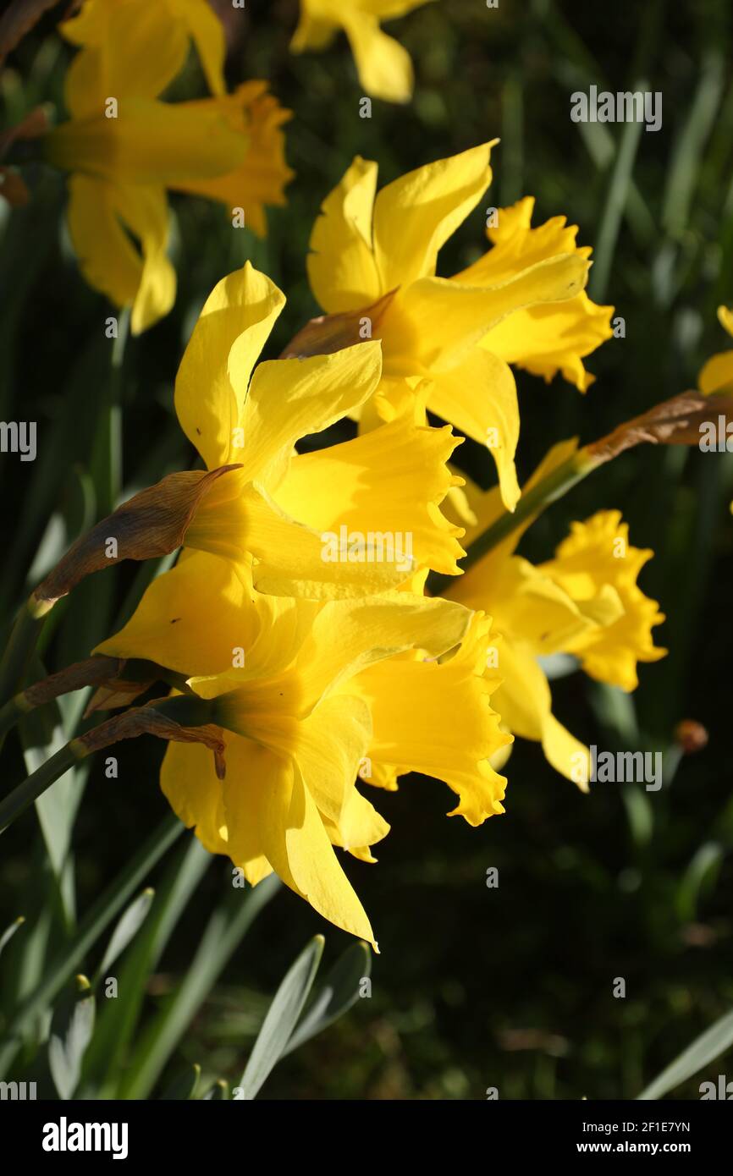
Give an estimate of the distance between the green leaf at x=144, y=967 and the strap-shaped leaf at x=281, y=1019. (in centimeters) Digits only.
7.1
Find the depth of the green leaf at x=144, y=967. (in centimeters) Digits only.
48.8
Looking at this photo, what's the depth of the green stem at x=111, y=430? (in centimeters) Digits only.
49.1
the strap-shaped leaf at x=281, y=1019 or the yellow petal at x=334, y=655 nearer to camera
yellow petal
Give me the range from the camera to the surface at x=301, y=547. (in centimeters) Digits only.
35.7
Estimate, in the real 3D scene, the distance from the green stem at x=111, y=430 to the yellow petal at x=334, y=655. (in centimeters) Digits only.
15.7
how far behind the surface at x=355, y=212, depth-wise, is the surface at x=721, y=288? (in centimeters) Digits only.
18.8
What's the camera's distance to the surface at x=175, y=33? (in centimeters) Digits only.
50.8
